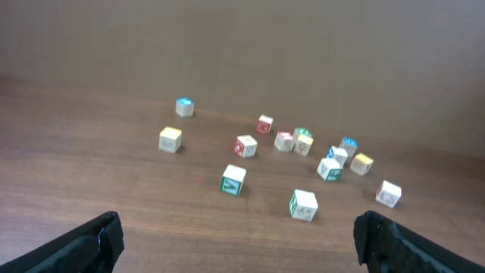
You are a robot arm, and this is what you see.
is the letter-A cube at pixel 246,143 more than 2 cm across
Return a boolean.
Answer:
true
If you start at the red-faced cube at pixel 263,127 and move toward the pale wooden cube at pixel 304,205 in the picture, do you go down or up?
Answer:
down
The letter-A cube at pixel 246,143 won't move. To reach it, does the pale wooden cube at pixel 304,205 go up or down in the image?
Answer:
up
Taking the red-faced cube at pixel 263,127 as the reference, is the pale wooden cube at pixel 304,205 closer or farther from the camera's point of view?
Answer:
closer
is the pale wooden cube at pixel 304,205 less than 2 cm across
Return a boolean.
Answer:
false
